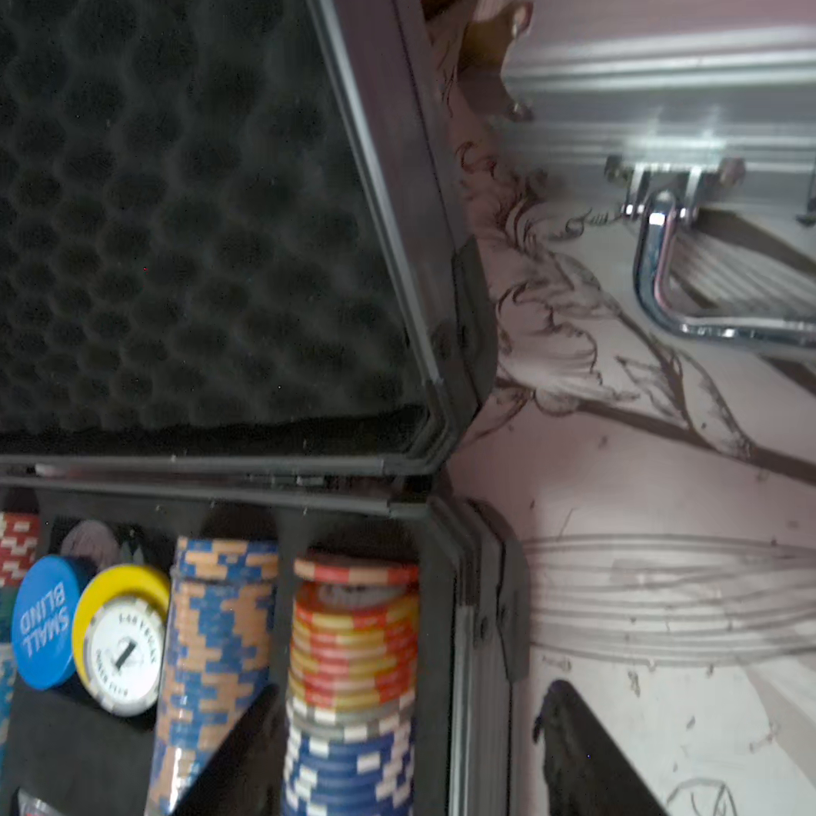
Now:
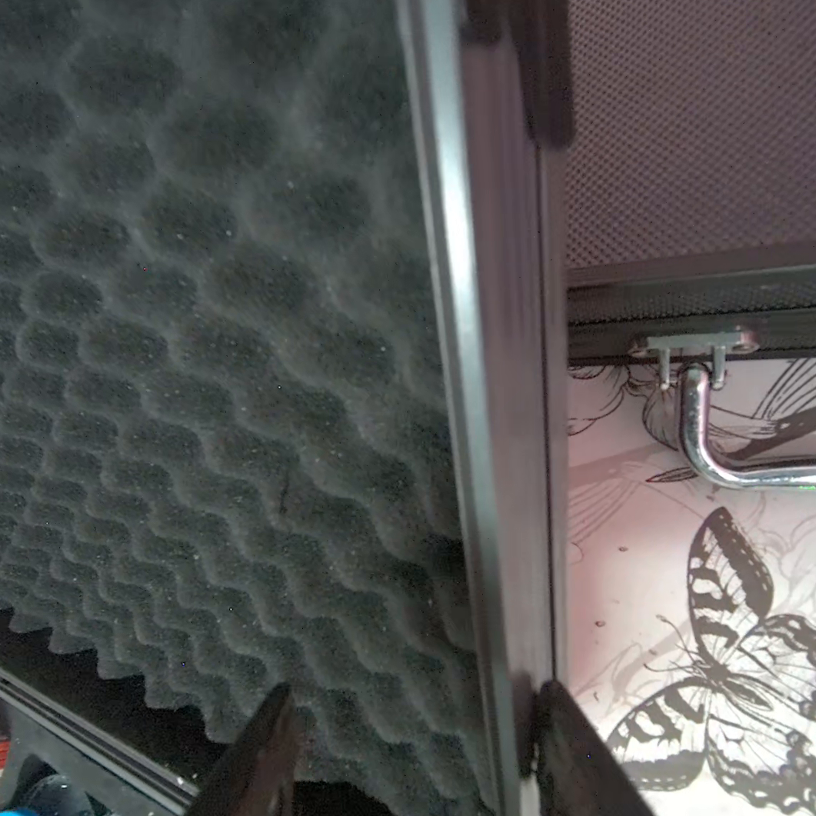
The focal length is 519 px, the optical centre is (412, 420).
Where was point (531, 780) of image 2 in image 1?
moved
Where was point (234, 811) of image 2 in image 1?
on the gripper
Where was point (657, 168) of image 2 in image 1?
out of view
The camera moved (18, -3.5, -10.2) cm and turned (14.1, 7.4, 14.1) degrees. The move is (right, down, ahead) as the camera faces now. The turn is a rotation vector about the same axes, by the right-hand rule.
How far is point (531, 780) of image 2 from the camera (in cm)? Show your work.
Same point in image 1: it moved, so can't triangulate
Estimated depth ≈ 8.9 cm
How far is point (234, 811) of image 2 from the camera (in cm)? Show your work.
Same point in image 1: it moves with the camera, so can't triangulate
Estimated depth ≈ 6.6 cm
